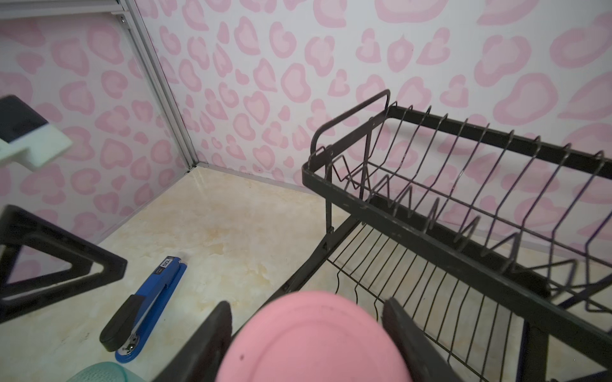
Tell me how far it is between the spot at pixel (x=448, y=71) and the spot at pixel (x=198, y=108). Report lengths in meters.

About 0.591 meters.

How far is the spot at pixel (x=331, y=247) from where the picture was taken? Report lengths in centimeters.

The spot at pixel (x=331, y=247) sits about 39.3 centimeters away.

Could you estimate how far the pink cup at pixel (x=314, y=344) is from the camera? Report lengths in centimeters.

Maybe 6.5 centimeters.

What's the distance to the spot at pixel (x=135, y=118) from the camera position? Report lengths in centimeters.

56.5 centimeters from the camera.

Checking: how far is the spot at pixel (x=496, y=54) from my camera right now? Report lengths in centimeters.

I'd say 31.3 centimeters.

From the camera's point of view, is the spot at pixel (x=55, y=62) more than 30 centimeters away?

Yes

